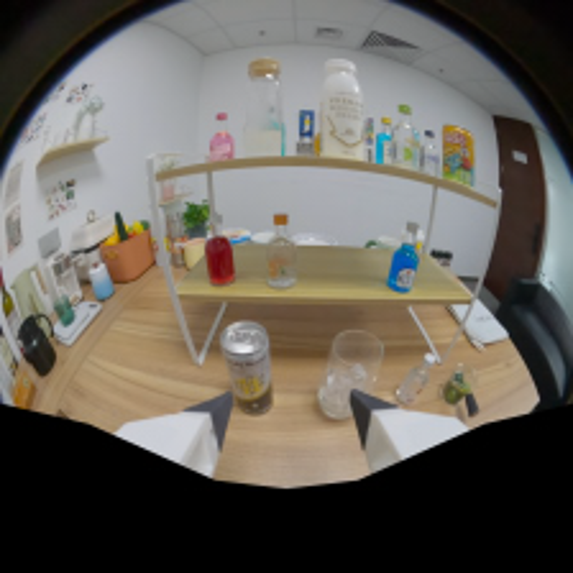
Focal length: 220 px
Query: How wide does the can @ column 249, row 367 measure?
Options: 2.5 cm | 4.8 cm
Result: 4.8 cm
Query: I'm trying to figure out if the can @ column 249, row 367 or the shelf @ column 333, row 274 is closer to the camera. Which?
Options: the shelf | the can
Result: the can
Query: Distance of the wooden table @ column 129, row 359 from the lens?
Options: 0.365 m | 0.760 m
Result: 0.365 m
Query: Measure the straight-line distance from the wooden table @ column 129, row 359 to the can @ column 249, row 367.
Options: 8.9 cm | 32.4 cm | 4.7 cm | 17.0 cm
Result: 32.4 cm
